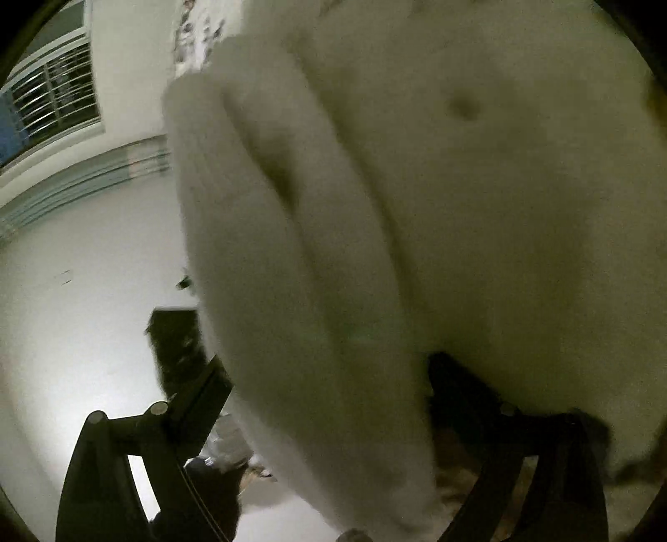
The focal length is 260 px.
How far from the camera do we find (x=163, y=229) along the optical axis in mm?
1567

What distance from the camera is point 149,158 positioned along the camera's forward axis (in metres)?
1.30

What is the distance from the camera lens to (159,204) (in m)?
1.57

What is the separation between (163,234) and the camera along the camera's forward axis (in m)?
1.56

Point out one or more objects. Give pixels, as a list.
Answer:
- barred window (50, 99)

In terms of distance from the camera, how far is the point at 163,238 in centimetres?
156.0

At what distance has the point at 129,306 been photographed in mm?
1345

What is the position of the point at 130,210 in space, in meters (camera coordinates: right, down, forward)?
(-1.516, -0.533, 1.417)

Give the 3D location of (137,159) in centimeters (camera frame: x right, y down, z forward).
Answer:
(-134.8, -84.6, 122.6)

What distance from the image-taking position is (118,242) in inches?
52.84

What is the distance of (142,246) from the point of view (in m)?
1.46
